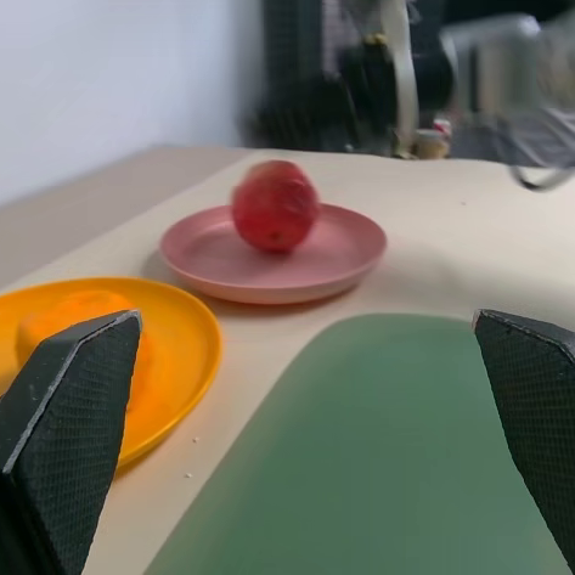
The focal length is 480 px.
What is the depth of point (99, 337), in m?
0.081
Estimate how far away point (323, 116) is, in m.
0.322
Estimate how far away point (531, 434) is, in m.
0.080
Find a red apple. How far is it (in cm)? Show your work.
Pixel: (276, 206)
Opposite edges: (248, 244), (301, 170)
Span in pixels = √((301 - 248)² + (244 - 170)²) = 91 px
True span ≈ 7.7 cm
Distance from the camera = focal length × true span / span in pixels = 480 × 7.7 / 91 = 40.6 cm
